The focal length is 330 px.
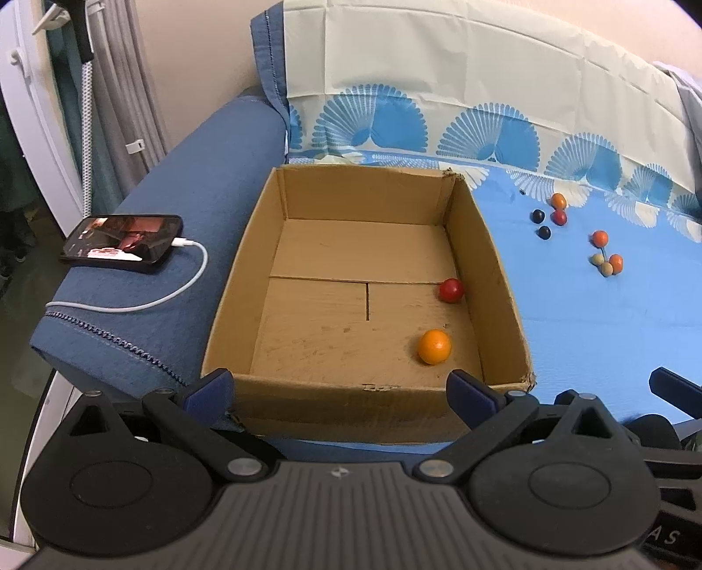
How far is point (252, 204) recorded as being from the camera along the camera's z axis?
0.453 metres

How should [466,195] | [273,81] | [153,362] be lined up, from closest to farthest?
[153,362], [466,195], [273,81]

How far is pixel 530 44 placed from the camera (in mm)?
482

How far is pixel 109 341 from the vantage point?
232mm

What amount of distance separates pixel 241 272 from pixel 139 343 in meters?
0.131

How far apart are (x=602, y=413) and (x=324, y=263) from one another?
0.411 metres

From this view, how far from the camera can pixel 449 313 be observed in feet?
1.320

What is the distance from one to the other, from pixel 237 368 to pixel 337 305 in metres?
0.157

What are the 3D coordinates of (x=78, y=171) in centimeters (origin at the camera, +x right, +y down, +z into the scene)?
(-74.0, -34.2, 64.1)

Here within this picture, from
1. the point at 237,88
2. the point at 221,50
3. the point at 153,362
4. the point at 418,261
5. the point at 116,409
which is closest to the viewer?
the point at 116,409

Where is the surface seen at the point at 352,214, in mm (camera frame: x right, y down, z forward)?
(15, -127, 511)

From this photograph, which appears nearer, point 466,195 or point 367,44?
point 466,195

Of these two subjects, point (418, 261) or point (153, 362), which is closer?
point (153, 362)

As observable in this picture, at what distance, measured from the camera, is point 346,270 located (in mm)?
453

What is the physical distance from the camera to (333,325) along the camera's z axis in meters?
0.395

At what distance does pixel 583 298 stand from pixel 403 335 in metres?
0.342

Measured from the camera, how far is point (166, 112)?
0.826m

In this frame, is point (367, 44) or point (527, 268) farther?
point (367, 44)

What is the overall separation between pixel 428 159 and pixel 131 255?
640 mm

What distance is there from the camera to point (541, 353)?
0.387 m

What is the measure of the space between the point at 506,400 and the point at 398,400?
160mm

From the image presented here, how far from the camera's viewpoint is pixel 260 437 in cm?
32.8

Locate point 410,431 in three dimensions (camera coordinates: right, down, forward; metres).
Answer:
(0.067, 0.135, 0.294)
